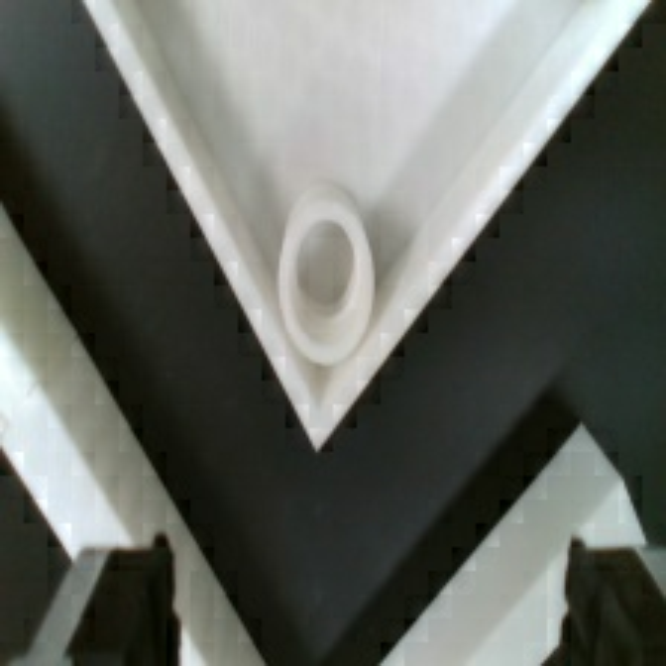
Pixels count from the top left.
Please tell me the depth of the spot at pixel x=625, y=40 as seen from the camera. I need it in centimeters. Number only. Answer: 17.7
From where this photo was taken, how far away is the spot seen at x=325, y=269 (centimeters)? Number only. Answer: 18.5
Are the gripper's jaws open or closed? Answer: Open
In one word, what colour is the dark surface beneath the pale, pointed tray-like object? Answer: Black
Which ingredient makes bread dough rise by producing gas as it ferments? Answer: Yeast
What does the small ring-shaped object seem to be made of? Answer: White plastic
